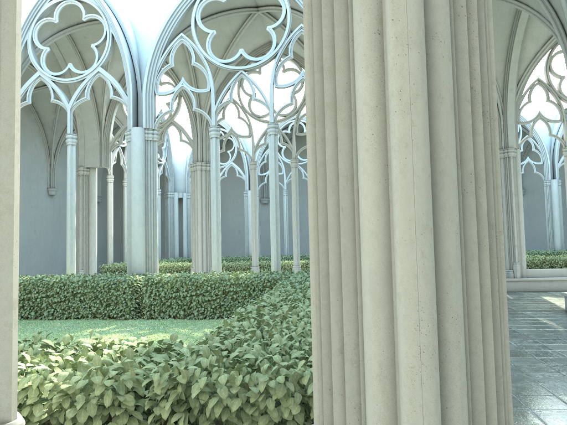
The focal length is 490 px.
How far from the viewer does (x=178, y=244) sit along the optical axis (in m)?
23.6

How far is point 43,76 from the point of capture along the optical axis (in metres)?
11.2

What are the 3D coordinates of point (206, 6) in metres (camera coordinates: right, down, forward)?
(-1.84, -4.94, 11.80)

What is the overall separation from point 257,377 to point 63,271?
21.9 metres

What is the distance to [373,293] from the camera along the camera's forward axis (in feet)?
5.32

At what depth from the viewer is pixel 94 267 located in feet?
51.3

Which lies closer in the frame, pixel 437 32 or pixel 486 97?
pixel 437 32

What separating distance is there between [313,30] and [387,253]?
894mm

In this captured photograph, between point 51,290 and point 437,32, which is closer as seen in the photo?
point 437,32

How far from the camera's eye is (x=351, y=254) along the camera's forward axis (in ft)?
5.68

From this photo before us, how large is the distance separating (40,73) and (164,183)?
17.7 m

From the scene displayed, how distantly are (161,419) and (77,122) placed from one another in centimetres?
1509

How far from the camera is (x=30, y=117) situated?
19808 mm

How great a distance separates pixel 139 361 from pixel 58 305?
8193 millimetres

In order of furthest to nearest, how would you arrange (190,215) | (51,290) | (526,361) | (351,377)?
(190,215) → (51,290) → (526,361) → (351,377)

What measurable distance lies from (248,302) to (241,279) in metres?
0.47

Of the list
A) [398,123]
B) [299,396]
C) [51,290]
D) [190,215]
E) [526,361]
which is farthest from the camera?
[190,215]

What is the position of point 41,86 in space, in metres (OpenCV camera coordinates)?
(-8.94, -4.66, 18.16)

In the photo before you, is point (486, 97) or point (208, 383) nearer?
point (486, 97)

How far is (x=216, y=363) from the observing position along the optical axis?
2.34m

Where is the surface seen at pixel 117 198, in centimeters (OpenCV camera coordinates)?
(-921, -78, 2717)

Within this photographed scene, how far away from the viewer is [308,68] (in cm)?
189

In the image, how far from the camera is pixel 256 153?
24.1 metres
